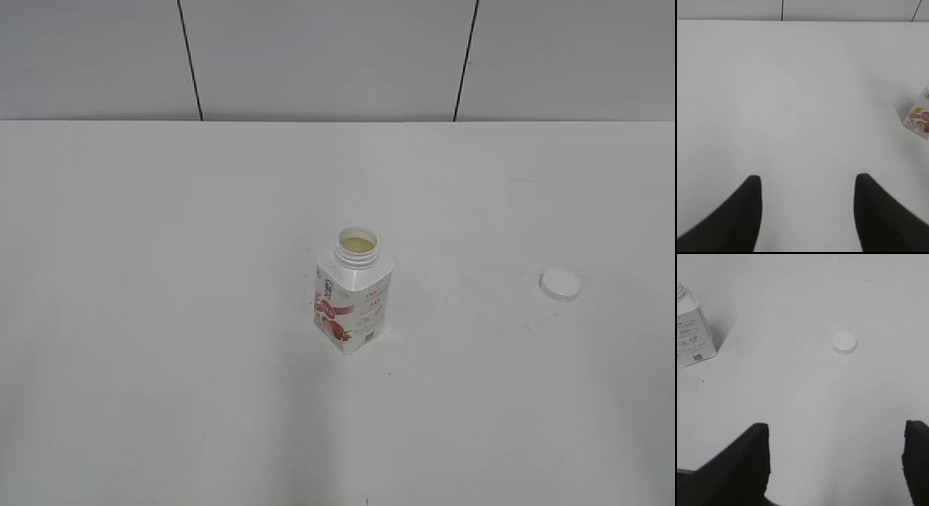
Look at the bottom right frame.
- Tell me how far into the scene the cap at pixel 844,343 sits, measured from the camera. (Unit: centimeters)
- about 46.4 centimeters
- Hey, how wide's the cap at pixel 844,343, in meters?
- about 0.039 meters
